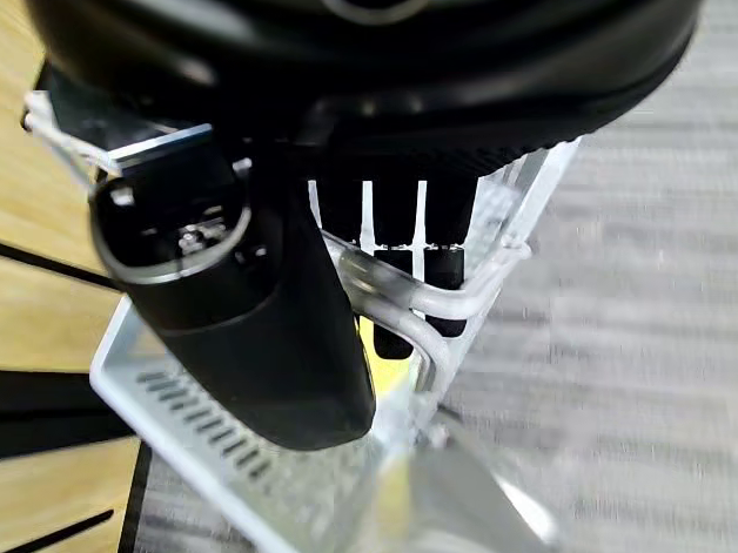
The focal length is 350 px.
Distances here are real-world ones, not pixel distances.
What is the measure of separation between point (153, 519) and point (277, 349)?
76.5 centimetres

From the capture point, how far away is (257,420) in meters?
0.085

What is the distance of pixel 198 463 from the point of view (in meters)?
0.256

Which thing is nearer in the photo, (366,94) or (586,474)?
(366,94)

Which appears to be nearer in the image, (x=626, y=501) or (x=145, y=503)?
(x=626, y=501)

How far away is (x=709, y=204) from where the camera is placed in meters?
0.591

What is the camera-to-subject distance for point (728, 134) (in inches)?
24.47

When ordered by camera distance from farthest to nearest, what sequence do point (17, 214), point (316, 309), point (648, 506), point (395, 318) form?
point (648, 506), point (17, 214), point (395, 318), point (316, 309)

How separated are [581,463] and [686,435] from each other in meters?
0.154

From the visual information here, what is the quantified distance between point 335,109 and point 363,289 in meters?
0.056

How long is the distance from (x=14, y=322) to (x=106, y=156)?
47.8cm

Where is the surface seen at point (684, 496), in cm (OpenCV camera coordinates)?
(44.1, 30.7, 47.4)

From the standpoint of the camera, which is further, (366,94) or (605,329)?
(605,329)

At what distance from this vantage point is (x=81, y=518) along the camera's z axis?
0.473 meters

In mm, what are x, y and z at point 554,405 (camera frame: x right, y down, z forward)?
(286, 200, 539)

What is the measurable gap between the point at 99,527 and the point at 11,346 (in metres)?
0.319

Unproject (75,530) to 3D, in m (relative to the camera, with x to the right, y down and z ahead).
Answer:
(-0.401, 0.347, 0.465)

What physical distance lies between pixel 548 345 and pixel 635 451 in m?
0.184

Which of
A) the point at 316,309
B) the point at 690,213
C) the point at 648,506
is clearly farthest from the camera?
the point at 690,213

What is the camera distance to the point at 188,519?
0.594m

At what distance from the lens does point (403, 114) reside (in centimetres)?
5.6

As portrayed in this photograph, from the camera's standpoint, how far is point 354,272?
0.102 meters

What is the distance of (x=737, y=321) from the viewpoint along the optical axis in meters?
0.529
